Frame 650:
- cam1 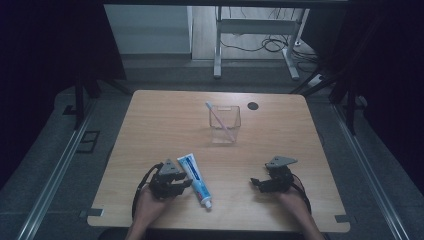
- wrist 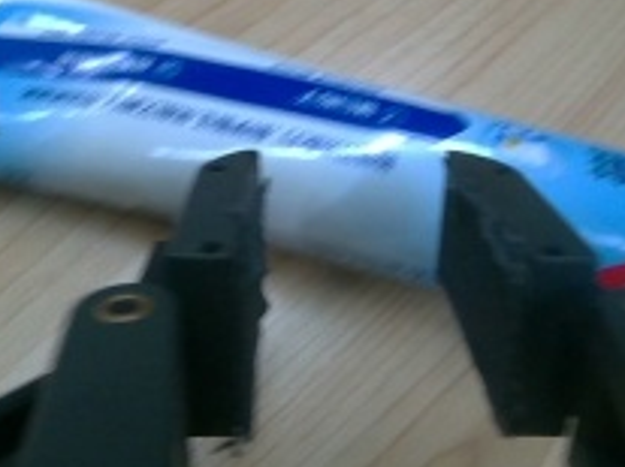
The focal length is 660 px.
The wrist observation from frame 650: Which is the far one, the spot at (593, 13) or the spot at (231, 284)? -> spot at (593, 13)
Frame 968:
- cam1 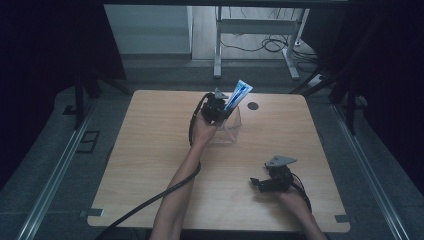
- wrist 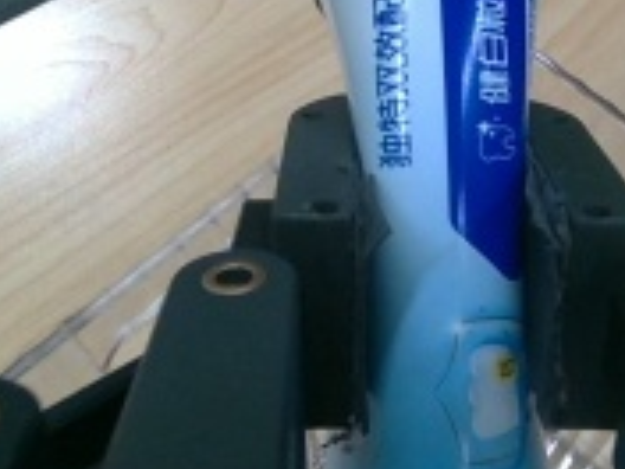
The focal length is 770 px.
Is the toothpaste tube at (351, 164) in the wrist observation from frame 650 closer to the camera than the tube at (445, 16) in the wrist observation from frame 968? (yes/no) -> No
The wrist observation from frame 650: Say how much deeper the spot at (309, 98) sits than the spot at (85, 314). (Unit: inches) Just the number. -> 2.3
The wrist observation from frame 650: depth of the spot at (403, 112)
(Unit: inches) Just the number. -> 5.1
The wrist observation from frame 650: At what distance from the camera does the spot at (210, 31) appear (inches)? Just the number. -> 6.8
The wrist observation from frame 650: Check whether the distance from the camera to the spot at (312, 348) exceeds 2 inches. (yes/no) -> Yes
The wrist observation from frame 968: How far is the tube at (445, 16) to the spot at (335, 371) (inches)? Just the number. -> 1.6
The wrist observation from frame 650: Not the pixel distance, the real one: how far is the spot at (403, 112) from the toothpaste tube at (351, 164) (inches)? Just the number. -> 0.6
